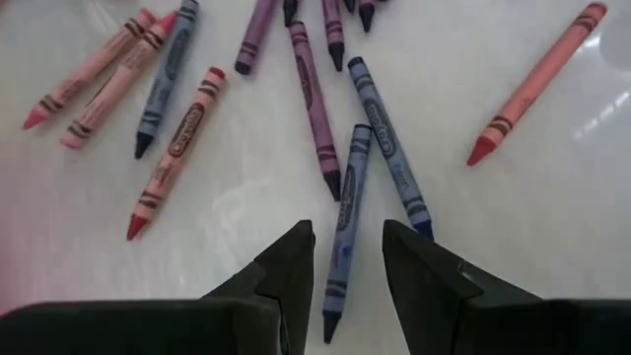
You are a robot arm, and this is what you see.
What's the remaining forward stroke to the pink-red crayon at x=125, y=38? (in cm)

8.7 centimeters

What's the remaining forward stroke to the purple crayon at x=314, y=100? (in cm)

4.6 centimeters

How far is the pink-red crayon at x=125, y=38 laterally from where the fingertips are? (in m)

0.113 meters left

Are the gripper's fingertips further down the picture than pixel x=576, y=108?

yes

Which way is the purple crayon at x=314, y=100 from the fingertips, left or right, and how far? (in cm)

1.2 centimeters left

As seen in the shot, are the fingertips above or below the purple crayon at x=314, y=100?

below

